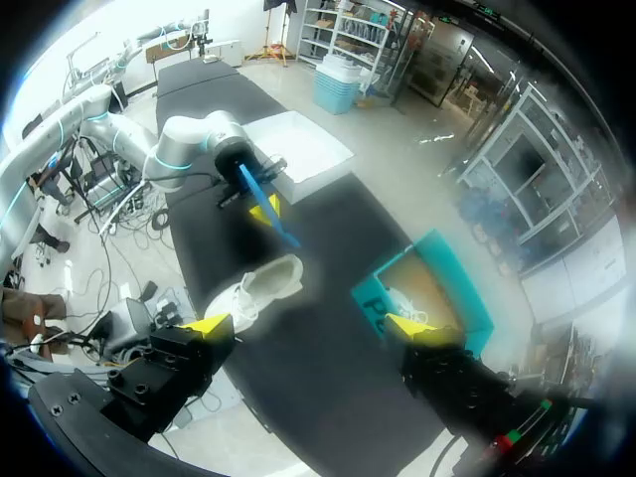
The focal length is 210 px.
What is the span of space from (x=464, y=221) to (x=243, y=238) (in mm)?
2401

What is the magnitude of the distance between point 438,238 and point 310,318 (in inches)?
17.39

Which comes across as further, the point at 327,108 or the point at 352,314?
the point at 327,108

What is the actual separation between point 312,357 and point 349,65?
8.959 ft

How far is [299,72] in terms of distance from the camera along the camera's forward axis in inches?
122.80

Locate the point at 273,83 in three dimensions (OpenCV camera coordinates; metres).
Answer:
(-0.619, -2.576, 2.702)

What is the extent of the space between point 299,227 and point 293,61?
16.372 feet

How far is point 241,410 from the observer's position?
859 mm

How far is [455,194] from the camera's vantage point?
2.13 metres

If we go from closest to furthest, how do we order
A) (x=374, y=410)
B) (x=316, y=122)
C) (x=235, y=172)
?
(x=235, y=172)
(x=374, y=410)
(x=316, y=122)

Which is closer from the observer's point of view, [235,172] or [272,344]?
[235,172]

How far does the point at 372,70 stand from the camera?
237.6 cm

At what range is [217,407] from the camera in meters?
0.80

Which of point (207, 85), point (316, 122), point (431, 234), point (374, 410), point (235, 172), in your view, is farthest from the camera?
point (316, 122)

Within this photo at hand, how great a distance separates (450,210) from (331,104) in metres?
1.96

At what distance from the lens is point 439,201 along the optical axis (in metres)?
2.01

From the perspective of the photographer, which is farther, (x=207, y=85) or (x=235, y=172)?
(x=207, y=85)

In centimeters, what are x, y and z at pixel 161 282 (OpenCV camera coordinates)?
(-102.9, 28.7, 115.3)

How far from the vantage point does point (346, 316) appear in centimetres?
54.7

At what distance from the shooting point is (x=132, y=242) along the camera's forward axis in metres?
1.22

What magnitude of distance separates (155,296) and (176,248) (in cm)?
90.5

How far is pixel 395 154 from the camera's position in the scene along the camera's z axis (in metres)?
2.23

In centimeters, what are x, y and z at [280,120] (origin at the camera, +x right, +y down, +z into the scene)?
(-12.5, -48.9, 74.9)
